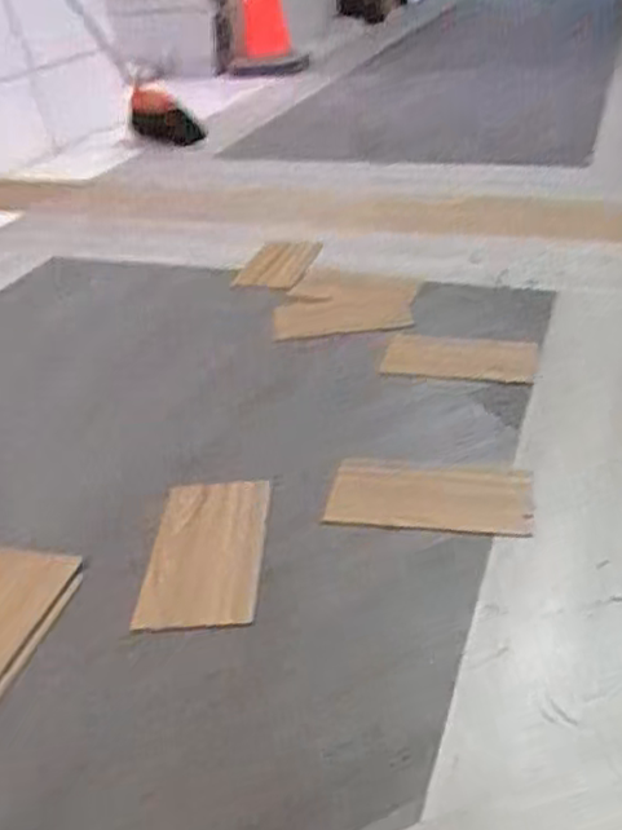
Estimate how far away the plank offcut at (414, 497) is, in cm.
118.3
